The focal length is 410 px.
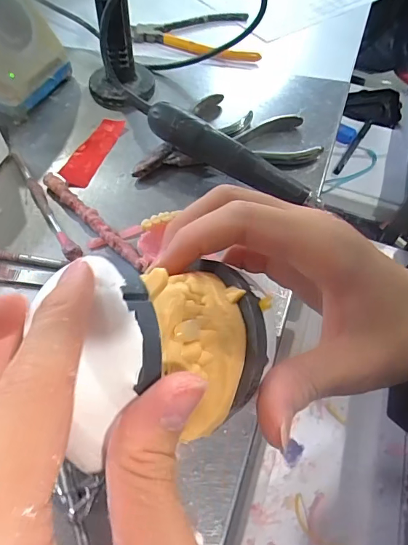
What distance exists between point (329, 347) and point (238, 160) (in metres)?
0.178

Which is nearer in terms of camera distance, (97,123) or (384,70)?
(97,123)

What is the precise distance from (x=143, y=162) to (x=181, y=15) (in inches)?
13.89

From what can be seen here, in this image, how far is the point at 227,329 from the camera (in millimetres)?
150

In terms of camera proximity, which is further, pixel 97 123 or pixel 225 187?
pixel 97 123

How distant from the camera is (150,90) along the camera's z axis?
1.251 ft

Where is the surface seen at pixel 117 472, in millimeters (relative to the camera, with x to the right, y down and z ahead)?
(-23, 53, 108)

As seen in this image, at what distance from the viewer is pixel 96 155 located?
1.091ft

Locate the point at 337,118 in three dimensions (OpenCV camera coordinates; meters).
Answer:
(0.130, -0.149, 0.392)

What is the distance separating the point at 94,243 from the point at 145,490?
0.198 metres

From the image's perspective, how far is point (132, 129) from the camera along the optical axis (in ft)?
1.163

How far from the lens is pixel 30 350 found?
0.316 ft

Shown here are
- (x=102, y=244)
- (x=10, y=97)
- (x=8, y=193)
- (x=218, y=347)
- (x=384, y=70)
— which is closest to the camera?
(x=218, y=347)

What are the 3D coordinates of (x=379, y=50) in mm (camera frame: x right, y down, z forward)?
(430, -544, 993)

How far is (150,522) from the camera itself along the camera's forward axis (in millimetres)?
101

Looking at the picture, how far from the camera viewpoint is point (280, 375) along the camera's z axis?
0.156m

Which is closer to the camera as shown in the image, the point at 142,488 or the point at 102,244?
the point at 142,488

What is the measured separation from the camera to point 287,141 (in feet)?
1.176

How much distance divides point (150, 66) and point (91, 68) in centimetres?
5.9

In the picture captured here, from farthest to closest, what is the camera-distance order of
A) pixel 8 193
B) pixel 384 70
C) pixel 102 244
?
pixel 384 70, pixel 8 193, pixel 102 244

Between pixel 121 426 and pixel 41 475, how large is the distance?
32 mm

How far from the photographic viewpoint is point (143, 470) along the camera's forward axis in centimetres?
10.7

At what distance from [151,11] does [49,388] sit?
58.8 cm
